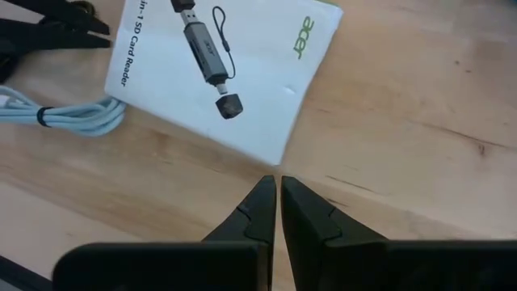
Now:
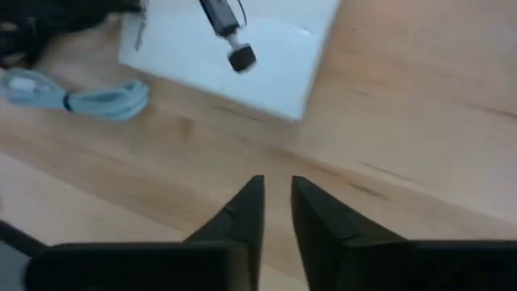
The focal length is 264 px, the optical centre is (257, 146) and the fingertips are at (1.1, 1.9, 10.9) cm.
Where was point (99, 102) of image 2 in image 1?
[75, 117]
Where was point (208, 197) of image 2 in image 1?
[186, 211]
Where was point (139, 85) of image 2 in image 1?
[115, 102]
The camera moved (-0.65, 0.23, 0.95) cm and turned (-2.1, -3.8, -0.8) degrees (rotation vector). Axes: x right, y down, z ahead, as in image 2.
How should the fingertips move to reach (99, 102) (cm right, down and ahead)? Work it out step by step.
Same point in image 1: (75, 117)
Lens distortion: small
With the camera's turn undone = (75, 117) rotated by (2.1, 3.8, 0.8) degrees = (99, 106)
Disparity in y = 106 - 102 = 4 px, too small to triangulate
Depth by eye ~ 17.6 cm
Right of the camera = (x - centre x) * depth / focal length = (99 - 257) * 17.6 / 264 = -10.5 cm
Down from the camera = (y - centre y) * depth / focal length = (102 - 146) * 17.6 / 264 = -2.9 cm
From the fingertips = (right, down, depth) - fingertips = (-10.5, -2.9, 17.6) - (1.1, 1.9, 10.9) = (-11.6, -4.8, 6.7) cm
Between the fingers? no
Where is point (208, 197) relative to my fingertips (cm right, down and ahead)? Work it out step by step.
Same point in image 1: (186, 211)
Lens distortion: small
With the camera's turn undone = (186, 211) rotated by (2.1, 3.8, 0.8) degrees = (204, 199)
Disparity in x = 204 - 208 = -4 px, too small to triangulate
Depth by eye ~ 17.2 cm
Right of the camera = (x - centre x) * depth / focal length = (208 - 257) * 17.2 / 264 = -3.2 cm
Down from the camera = (y - centre y) * depth / focal length = (197 - 146) * 17.2 / 264 = 3.3 cm
From the fingertips = (right, down, depth) - fingertips = (-3.2, 3.3, 17.2) - (1.1, 1.9, 10.9) = (-4.3, 1.4, 6.3) cm
Between the fingers? no
